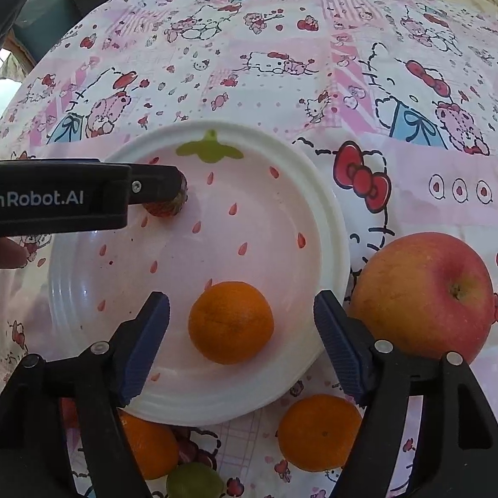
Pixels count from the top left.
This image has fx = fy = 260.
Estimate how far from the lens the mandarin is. 11.4 cm, roughly.
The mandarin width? roughly 4.1 cm
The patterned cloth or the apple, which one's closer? The apple is nearer the lens.
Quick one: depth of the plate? I'd estimate 14.1 cm.
